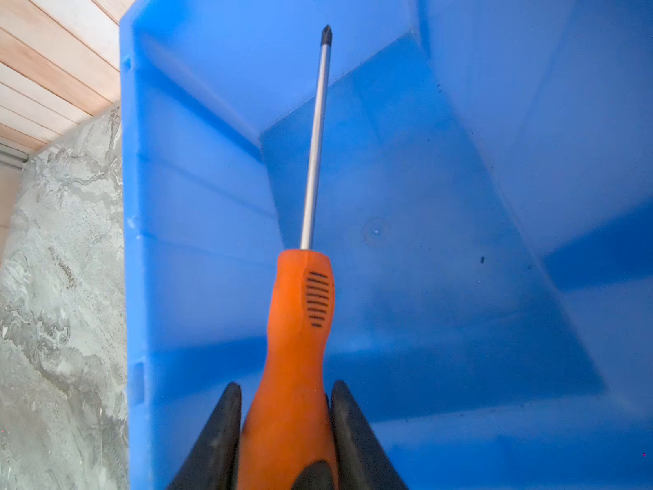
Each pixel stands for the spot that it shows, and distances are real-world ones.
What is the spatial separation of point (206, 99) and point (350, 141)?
98 mm

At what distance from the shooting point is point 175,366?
8.8 centimetres

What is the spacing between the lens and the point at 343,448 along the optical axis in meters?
0.065

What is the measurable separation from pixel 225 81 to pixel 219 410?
0.177 metres

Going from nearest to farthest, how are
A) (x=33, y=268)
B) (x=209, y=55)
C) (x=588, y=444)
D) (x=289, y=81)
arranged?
(x=588, y=444), (x=209, y=55), (x=289, y=81), (x=33, y=268)

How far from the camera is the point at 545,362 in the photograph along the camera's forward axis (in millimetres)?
135

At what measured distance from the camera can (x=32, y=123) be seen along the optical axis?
422 millimetres

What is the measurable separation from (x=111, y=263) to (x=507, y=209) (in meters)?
0.360

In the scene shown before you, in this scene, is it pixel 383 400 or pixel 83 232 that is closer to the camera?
pixel 383 400

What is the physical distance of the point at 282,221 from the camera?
0.199m

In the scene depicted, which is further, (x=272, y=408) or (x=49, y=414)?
(x=49, y=414)

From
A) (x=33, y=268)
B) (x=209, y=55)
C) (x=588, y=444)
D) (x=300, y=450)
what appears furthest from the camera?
(x=33, y=268)

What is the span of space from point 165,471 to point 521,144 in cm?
16.0

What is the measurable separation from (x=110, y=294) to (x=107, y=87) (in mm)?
305

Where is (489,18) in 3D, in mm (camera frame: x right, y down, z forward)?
(55, -72, 102)

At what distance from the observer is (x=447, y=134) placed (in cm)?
16.7

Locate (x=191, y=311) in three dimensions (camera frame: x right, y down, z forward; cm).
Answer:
(-5.4, 2.5, 10.3)

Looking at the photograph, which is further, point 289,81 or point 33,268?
point 33,268

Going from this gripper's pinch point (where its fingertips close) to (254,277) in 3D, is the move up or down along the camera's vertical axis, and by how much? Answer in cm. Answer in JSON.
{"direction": "up", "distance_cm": 3.2}

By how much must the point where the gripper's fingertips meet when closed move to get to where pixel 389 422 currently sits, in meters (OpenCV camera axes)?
(0.048, 0.038, 0.058)

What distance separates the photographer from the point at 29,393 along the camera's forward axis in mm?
306

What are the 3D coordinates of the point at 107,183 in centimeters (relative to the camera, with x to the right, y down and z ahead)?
(-28.5, -7.5, 31.5)

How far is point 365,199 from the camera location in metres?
0.178

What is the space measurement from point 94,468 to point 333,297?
32.7cm

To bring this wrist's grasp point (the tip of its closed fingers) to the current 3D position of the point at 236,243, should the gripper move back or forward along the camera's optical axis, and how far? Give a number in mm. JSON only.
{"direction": "forward", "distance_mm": 52}

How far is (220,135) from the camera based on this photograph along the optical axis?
0.167 metres

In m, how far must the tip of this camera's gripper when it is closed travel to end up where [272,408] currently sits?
0.027
